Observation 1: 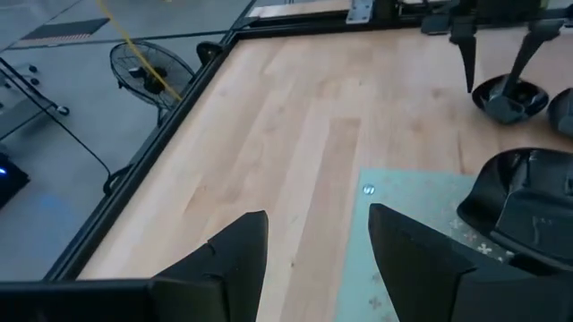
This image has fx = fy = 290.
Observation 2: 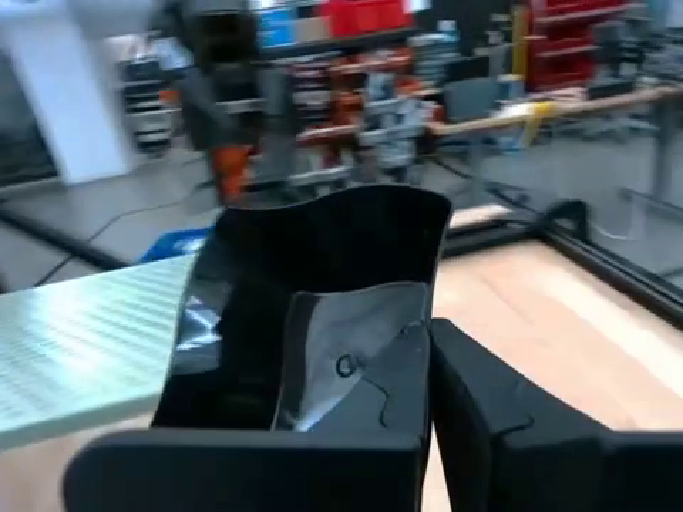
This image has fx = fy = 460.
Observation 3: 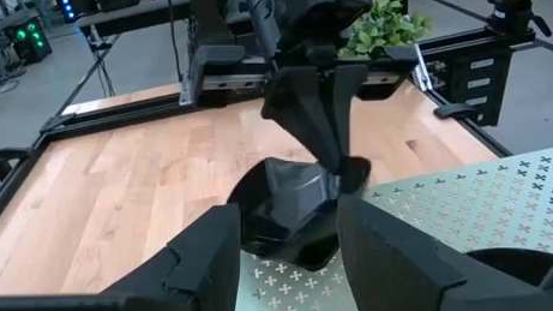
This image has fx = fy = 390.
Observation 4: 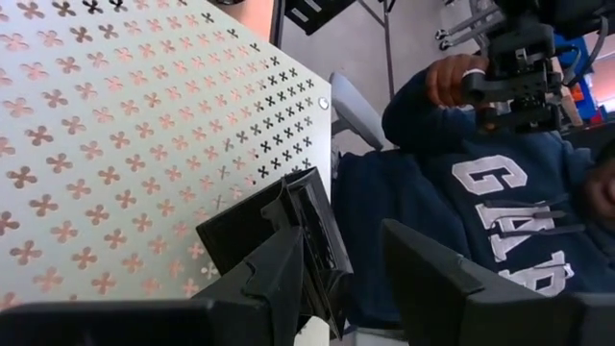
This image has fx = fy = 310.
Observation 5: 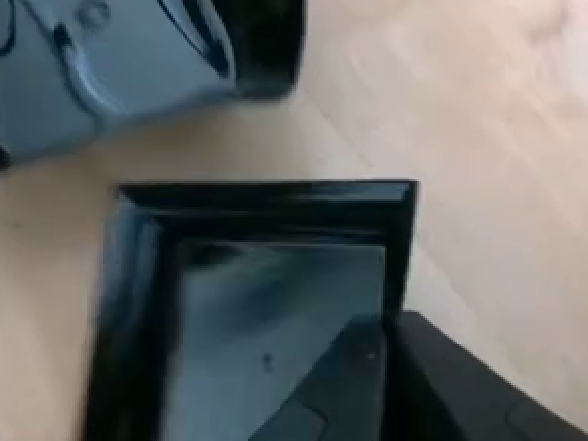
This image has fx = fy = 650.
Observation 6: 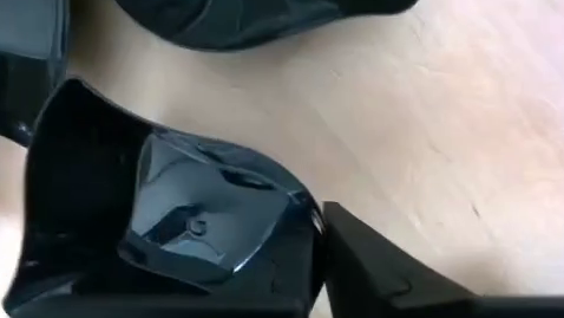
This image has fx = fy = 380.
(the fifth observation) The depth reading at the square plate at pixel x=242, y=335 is thirteen centimetres.
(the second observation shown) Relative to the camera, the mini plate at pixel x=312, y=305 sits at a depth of fifteen centimetres.
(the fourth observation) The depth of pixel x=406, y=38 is three hundred twenty-six centimetres.
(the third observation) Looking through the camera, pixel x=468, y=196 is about twenty-eight centimetres away.
